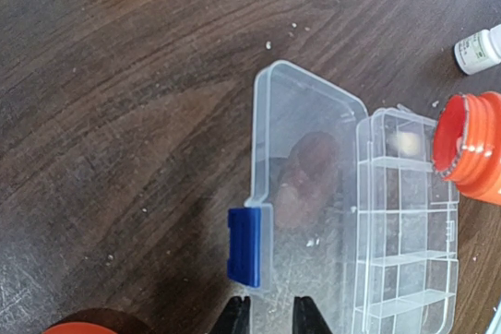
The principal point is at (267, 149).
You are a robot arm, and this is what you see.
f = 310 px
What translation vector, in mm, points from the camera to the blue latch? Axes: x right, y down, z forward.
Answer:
(-8, 21, 93)
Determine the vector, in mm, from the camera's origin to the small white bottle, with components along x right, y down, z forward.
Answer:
(162, -75, 192)
